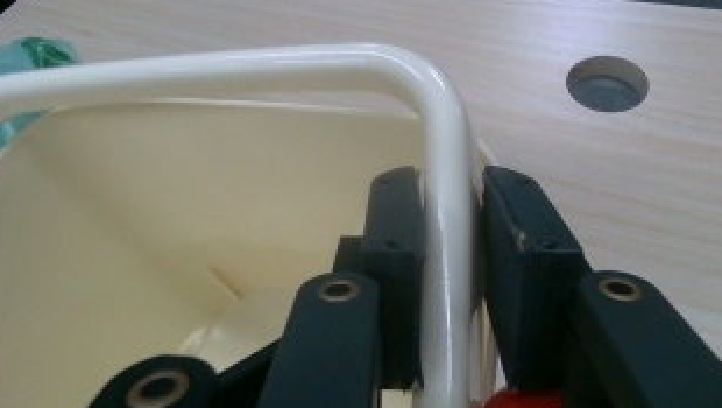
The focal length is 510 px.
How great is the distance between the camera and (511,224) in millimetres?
77

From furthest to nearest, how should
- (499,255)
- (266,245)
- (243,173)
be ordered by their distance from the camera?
(266,245), (243,173), (499,255)

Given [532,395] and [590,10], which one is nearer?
[532,395]

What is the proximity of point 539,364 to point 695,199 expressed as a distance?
0.235 meters

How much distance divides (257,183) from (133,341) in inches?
3.64

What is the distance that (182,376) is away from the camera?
6.0 cm

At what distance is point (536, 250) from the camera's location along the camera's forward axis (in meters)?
0.070

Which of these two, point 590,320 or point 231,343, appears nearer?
point 590,320

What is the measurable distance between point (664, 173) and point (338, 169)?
7.98 inches

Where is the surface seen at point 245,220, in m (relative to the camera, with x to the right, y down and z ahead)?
(-0.045, 0.006, 0.204)

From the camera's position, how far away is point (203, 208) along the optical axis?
0.202 metres

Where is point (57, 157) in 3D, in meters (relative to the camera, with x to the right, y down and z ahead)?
(-0.099, -0.016, 0.173)

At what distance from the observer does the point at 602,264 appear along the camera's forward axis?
0.809 feet

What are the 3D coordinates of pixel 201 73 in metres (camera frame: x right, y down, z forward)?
(-0.041, -0.034, 0.131)

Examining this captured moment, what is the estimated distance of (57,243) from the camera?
179 mm

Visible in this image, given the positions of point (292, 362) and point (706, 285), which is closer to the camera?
point (292, 362)

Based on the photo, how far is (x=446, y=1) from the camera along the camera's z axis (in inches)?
14.93

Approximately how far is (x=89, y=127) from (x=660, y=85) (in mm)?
306

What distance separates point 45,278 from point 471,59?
0.899ft

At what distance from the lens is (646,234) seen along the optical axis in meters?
0.250

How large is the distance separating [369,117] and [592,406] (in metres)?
0.085

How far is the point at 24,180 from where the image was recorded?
16.7cm

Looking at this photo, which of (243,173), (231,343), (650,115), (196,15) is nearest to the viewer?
(243,173)
